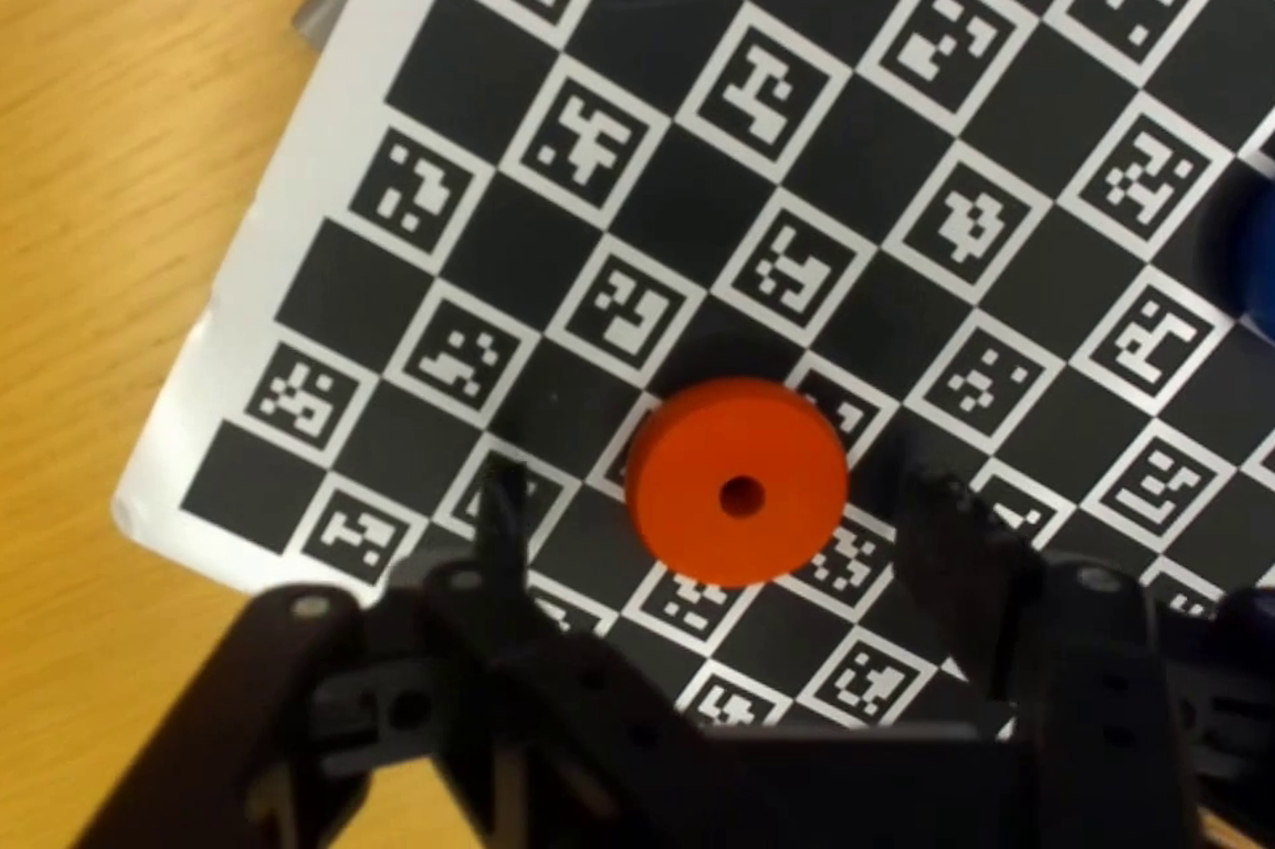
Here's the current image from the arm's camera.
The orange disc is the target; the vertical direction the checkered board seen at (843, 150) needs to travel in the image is down.
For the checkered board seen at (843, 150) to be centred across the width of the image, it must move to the left.
